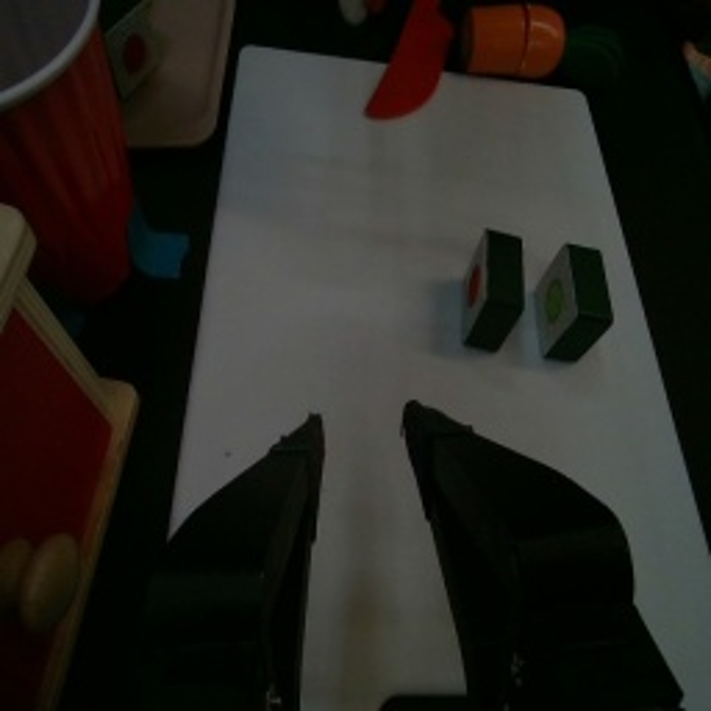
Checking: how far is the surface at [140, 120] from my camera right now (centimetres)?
About 28.6 centimetres from the camera.
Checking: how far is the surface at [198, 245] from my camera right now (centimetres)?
About 25.8 centimetres from the camera.
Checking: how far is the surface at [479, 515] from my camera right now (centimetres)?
About 8.6 centimetres from the camera.
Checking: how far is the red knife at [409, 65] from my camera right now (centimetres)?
About 32.8 centimetres from the camera.
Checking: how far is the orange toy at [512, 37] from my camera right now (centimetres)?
About 31.7 centimetres from the camera.
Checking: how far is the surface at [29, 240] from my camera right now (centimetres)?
About 12.8 centimetres from the camera.
